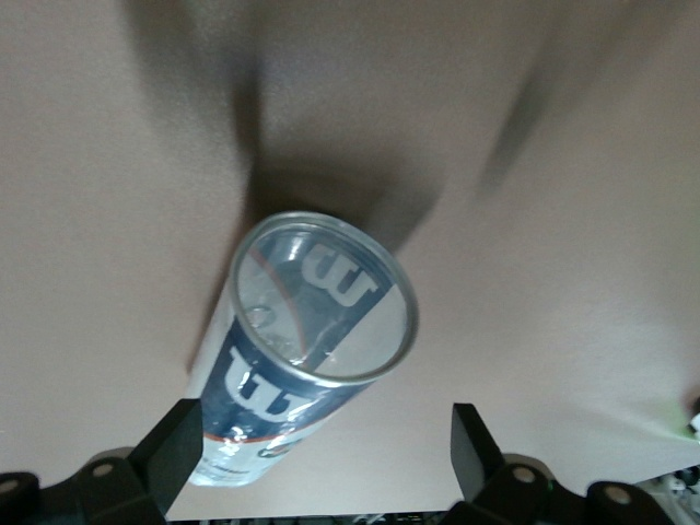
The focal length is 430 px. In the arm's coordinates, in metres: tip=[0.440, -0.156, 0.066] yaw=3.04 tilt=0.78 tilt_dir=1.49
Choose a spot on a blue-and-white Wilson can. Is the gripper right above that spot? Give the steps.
Blue-and-white Wilson can: pixel (314, 319)
Where the gripper would land: (326, 363)
Error right in the image ≈ -0.005 m
Error up in the image ≈ 0.004 m
Image right, in the arm's axes = (cos(yaw), sin(yaw)) = (cos(3.04), sin(3.04)) = (-0.995, 0.101)
Image up, in the arm's axes = (-sin(yaw), cos(yaw)) = (-0.101, -0.995)
Move = error right × image right + error up × image up = -0.005 × (-0.995, 0.101) + 0.004 × (-0.101, -0.995) = (0.005, -0.004) m
Target = tip + move = (0.440, -0.156) + (0.005, -0.004) = (0.445, -0.160) m
Length of the move = √(0.005² + (-0.004)²) = 0.006 m
Lined up (within 0.02 m)? 0.006 < 0.02, so yes
